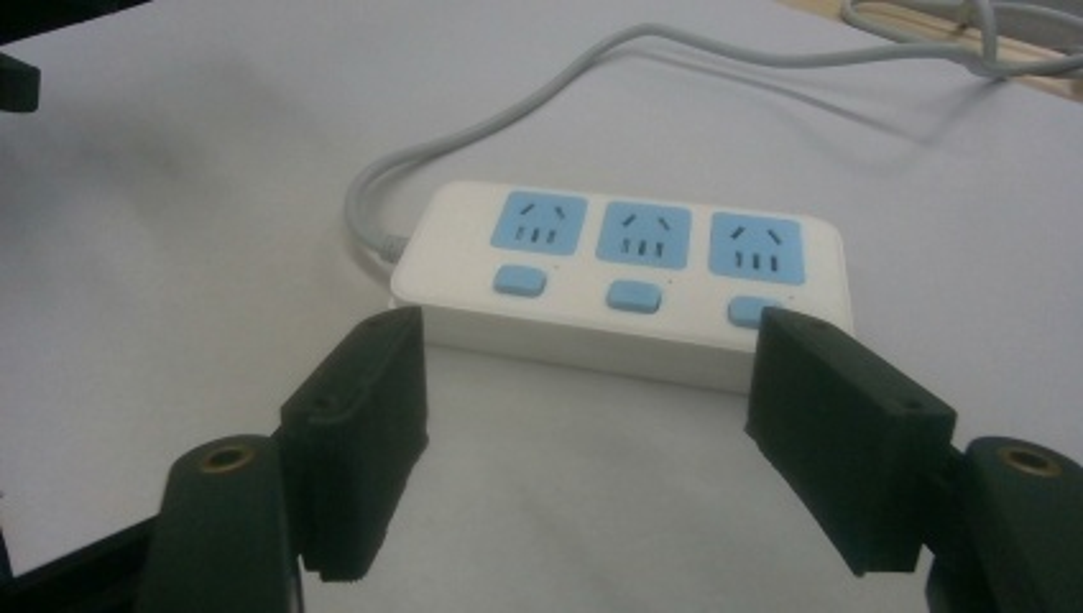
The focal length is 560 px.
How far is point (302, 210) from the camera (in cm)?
28.3
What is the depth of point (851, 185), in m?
0.273
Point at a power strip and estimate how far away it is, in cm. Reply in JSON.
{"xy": [614, 284], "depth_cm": 20.0}
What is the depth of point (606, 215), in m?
0.225
